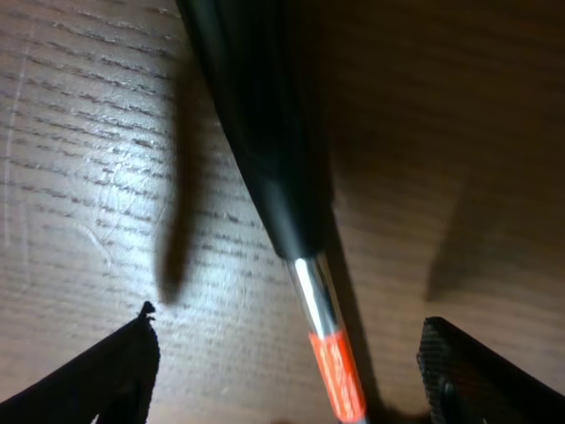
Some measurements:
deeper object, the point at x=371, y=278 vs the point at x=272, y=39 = point at x=371, y=278
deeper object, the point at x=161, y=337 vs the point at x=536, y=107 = point at x=161, y=337
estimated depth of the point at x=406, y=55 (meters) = 0.076
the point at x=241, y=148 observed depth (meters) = 0.073
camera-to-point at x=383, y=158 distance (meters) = 0.086
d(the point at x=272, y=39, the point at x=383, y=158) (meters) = 0.037
